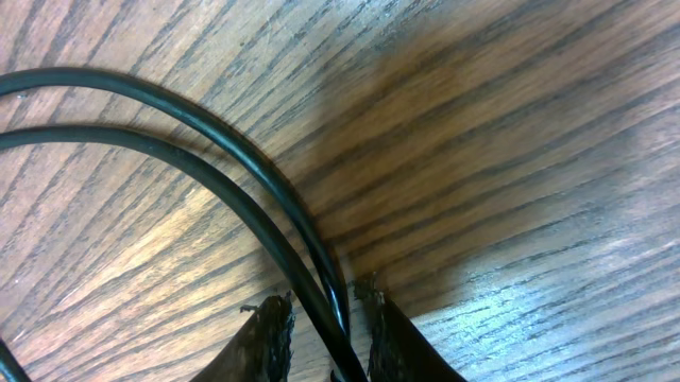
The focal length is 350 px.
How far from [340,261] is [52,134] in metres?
0.088

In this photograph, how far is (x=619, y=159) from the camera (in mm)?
70

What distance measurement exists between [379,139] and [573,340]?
0.234 ft

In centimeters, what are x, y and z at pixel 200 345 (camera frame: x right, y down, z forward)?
(-4.7, 5.3, 11.7)

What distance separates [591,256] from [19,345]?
0.203m

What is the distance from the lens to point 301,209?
0.289ft

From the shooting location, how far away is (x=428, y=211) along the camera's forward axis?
83 mm

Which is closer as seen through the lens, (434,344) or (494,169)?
(494,169)

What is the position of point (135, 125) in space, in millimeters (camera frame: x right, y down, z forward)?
(-54, -17, 91)

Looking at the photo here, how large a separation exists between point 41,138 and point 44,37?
0.028 meters

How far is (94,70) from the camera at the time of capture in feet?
0.288

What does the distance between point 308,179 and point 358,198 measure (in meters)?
0.013

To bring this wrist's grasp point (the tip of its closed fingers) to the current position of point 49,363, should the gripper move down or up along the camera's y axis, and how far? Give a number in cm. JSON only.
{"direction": "down", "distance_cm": 3.6}

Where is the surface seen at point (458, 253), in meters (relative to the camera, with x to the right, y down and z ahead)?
(0.030, 0.016, 0.085)

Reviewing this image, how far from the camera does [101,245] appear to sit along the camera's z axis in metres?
0.110

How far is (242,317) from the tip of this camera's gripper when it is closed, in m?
0.033

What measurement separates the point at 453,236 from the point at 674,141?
0.152ft

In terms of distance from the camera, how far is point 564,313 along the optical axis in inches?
3.34

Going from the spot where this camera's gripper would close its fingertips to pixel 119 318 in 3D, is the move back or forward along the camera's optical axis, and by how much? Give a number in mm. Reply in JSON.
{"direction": "forward", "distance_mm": 26}

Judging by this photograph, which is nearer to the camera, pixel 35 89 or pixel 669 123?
pixel 669 123

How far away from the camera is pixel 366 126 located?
0.257 ft

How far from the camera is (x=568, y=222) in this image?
7.7 cm

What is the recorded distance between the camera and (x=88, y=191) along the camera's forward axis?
10.3 cm

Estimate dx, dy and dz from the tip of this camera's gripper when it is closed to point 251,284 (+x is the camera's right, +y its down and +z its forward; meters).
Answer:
(-0.025, -0.006, 0.007)
